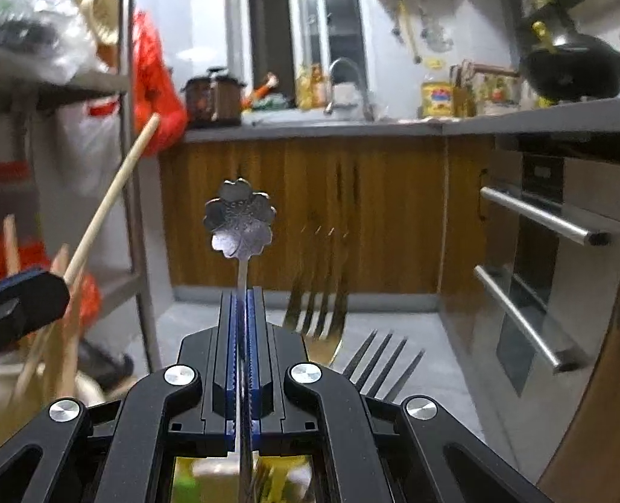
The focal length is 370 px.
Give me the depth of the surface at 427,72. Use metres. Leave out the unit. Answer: 1.60
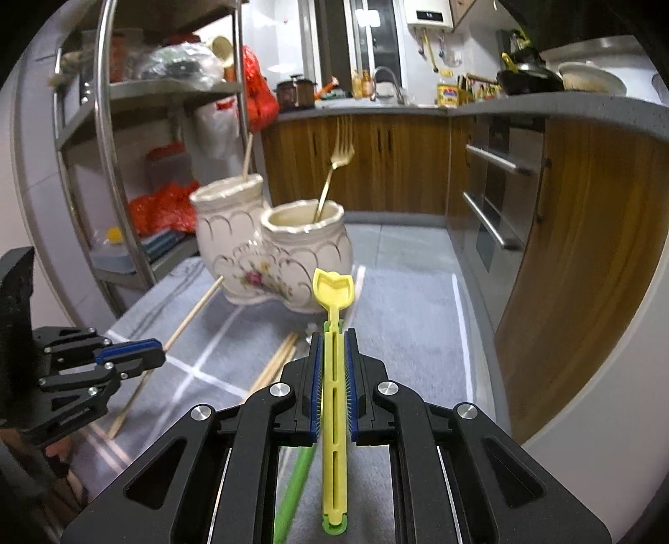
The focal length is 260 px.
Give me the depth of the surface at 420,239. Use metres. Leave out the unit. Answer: 1.50
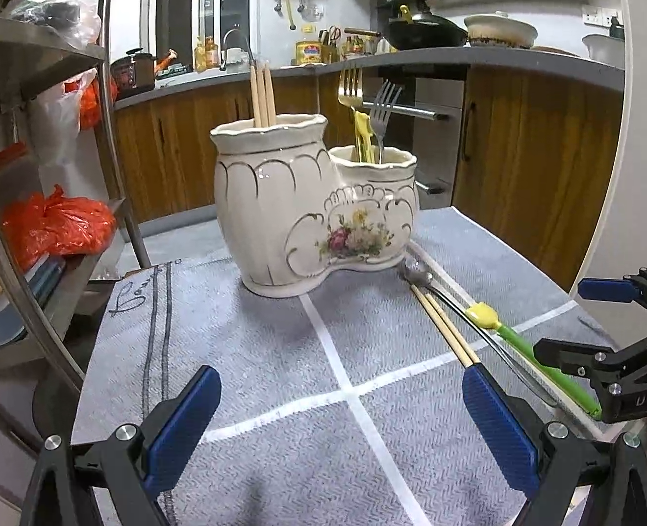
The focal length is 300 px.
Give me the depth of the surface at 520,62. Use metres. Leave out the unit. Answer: 0.39
